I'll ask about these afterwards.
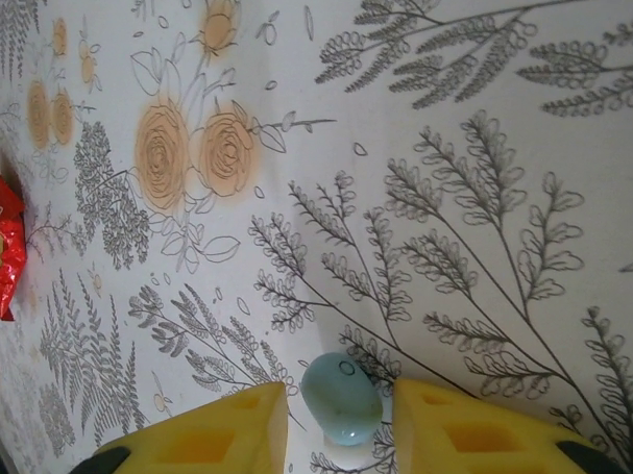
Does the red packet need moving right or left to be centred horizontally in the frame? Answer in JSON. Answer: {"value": "right"}
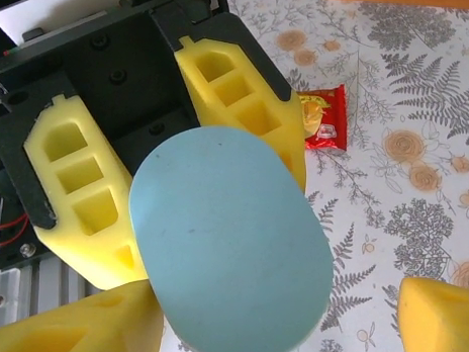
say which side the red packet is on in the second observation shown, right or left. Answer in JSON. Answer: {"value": "right"}
